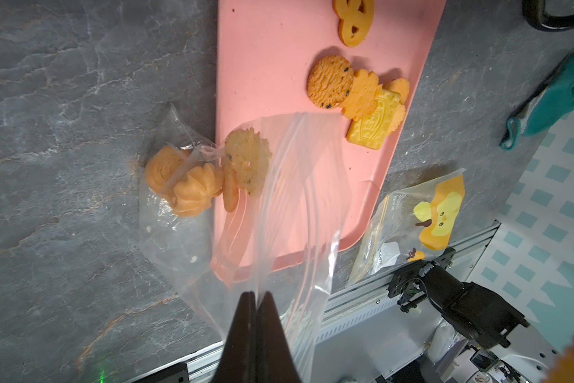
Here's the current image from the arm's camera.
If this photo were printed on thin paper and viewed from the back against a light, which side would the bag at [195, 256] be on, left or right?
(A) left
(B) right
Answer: (B) right
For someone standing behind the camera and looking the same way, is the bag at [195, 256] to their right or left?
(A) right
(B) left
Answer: (B) left
